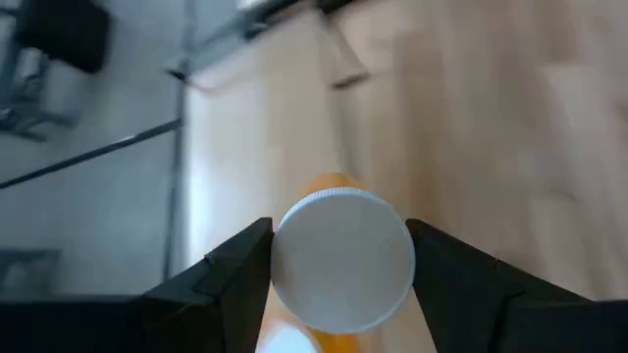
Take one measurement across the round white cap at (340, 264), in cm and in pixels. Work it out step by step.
Real size ≈ 4.6 cm
Endpoints: (284, 215), (394, 312)
Apparent size = √((394 − 284)² + (312 − 215)²) = 147 px
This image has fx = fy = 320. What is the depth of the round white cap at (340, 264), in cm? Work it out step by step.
Depth = focal length × real size ÷ apparent size = 320 × 4.6 ÷ 147 = 10.0 cm
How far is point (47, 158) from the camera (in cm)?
289.5
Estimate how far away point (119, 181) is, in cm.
223.6
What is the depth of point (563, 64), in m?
0.338
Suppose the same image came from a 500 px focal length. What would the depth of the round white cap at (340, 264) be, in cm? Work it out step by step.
Depth = focal length × real size ÷ apparent size = 500 × 4.6 ÷ 147 = 15.6 cm
